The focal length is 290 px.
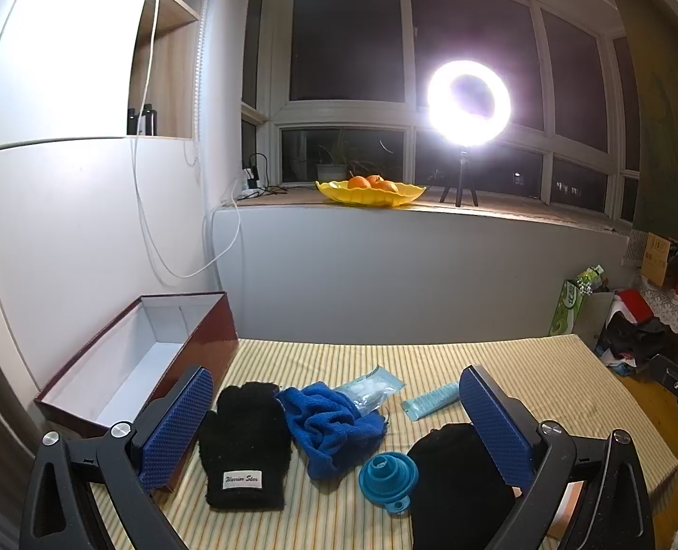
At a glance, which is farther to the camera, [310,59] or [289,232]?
[310,59]

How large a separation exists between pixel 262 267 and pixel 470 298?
23.67 inches

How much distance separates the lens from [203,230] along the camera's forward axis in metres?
0.719

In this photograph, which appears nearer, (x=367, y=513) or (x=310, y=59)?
(x=367, y=513)

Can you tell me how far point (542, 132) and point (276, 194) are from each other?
1.523 meters

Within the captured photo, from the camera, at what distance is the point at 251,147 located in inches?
49.00

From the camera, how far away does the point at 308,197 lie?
2.953 feet

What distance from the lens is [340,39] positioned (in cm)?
114.7

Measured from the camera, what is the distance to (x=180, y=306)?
45.4 cm

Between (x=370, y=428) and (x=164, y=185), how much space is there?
1.898ft

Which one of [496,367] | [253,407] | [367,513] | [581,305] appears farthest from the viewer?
[581,305]

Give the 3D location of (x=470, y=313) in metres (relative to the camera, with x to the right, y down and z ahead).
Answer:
(0.394, 0.114, 0.820)

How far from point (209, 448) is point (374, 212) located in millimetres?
622

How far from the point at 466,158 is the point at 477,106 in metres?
0.176

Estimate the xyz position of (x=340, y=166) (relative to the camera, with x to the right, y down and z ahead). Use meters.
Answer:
(0.009, -0.491, 1.267)

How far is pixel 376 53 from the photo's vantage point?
1171 mm

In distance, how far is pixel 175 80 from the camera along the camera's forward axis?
0.570 meters

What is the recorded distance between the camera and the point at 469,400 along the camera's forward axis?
3.82 inches

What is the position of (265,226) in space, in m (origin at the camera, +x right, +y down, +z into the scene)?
(-0.189, -0.127, 0.743)

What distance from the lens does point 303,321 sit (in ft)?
2.733

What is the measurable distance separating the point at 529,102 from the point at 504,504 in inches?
73.28

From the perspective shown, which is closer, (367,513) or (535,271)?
(367,513)

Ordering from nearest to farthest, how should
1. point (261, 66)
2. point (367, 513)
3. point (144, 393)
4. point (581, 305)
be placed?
point (367, 513), point (144, 393), point (581, 305), point (261, 66)
